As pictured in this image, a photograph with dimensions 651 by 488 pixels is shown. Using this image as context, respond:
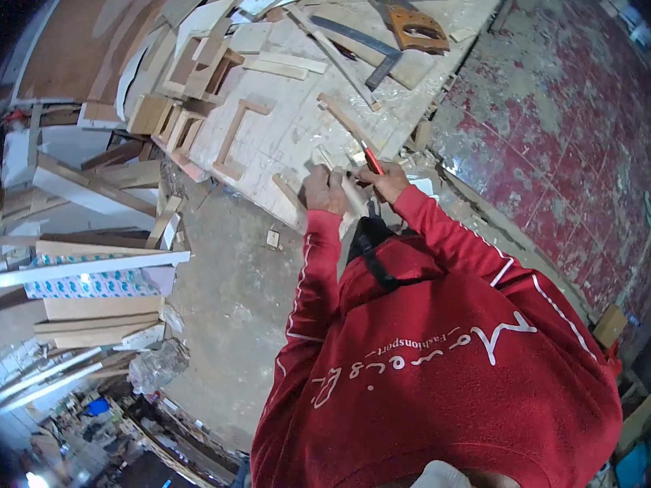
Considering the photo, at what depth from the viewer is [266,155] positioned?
571 millimetres

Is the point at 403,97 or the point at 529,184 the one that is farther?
the point at 529,184

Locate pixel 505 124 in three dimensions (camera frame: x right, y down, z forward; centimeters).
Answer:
(82.8, -57.2, 84.6)

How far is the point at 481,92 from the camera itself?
0.837 metres

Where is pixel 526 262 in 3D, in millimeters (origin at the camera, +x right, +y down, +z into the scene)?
(1076, 91, 1024)

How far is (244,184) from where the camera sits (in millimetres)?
603

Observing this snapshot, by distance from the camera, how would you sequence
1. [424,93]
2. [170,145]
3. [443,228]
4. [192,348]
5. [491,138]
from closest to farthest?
1. [443,228]
2. [424,93]
3. [170,145]
4. [491,138]
5. [192,348]

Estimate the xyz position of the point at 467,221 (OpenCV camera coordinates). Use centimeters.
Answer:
(71.6, -12.2, 112.4)

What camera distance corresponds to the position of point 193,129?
58.6 cm

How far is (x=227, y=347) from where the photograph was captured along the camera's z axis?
1.829 m

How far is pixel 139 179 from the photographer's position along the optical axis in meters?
1.617

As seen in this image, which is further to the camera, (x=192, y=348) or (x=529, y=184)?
(x=192, y=348)

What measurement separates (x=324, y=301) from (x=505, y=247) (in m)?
1.216

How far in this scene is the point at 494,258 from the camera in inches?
11.86

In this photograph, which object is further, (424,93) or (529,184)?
(529,184)

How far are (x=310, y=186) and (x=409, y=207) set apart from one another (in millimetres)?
173

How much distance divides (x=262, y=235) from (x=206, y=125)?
0.947 metres

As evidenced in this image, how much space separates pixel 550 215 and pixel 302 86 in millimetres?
1283

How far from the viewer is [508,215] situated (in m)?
0.961

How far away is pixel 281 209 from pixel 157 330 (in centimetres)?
230.1

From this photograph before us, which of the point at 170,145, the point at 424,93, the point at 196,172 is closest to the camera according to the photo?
the point at 424,93

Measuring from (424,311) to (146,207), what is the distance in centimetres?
210.9

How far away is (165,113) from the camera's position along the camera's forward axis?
574 mm
